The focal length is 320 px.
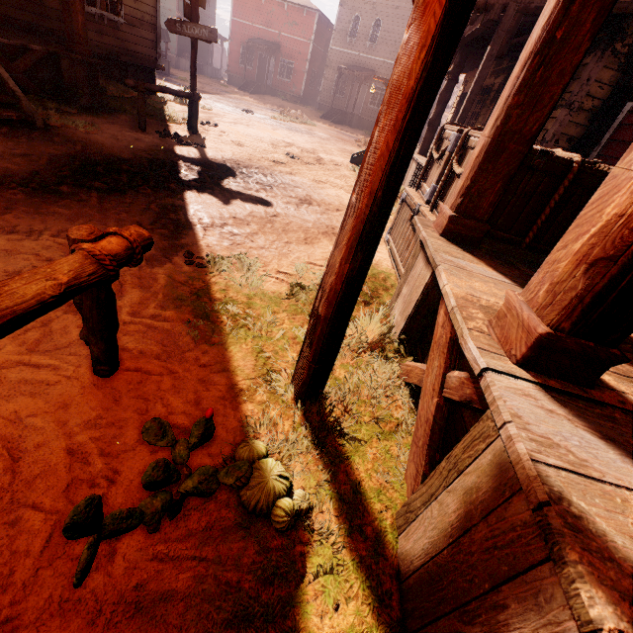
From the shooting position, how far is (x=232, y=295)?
2.94m

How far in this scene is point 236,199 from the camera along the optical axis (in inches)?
200

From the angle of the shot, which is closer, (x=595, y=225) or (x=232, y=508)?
(x=595, y=225)

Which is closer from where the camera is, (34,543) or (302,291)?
(34,543)

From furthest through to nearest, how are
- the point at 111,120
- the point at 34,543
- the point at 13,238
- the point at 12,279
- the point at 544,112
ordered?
1. the point at 111,120
2. the point at 13,238
3. the point at 544,112
4. the point at 34,543
5. the point at 12,279

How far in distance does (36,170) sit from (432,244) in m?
4.88

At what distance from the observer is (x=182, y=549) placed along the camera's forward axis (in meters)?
1.34

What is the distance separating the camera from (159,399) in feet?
6.20

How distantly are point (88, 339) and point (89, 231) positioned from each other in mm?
631

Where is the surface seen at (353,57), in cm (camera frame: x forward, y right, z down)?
(2647, 310, -2163)

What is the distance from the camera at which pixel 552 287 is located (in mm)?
1270

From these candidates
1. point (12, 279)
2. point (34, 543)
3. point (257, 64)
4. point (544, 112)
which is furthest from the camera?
point (257, 64)

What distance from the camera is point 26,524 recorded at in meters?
1.26

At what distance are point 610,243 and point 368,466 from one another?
156 centimetres

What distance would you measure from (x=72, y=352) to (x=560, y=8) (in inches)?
144

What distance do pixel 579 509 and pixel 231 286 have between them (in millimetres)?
2772

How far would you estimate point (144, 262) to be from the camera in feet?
9.78

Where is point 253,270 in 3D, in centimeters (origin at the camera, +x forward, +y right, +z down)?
(325, -65, -47)

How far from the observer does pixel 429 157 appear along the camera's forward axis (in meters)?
4.49

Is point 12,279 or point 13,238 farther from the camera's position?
point 13,238

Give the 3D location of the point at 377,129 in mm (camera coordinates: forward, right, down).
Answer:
(1283, 247, -760)

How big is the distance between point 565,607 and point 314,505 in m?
1.07

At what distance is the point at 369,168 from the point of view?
4.38 feet
